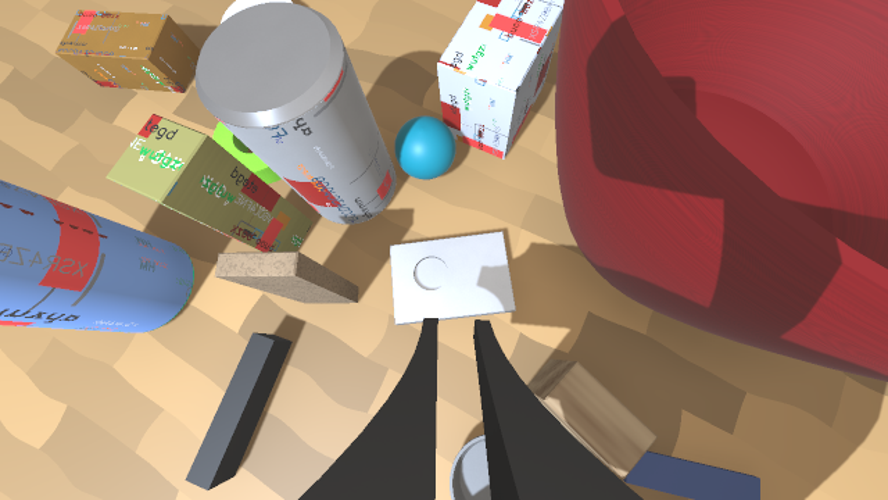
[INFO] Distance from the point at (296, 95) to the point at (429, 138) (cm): 10
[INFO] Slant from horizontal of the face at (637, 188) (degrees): 83
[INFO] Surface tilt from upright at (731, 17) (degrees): 15
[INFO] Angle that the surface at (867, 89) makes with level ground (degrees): 74
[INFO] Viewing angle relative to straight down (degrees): 17
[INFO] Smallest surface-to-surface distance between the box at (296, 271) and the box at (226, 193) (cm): 2
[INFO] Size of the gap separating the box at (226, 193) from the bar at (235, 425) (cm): 5
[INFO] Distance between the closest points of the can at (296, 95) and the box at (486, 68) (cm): 5
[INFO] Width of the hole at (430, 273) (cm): 2
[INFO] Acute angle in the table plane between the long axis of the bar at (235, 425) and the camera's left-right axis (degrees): 72
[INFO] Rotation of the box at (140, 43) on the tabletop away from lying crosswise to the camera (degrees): 8
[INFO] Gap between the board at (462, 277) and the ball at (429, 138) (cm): 4
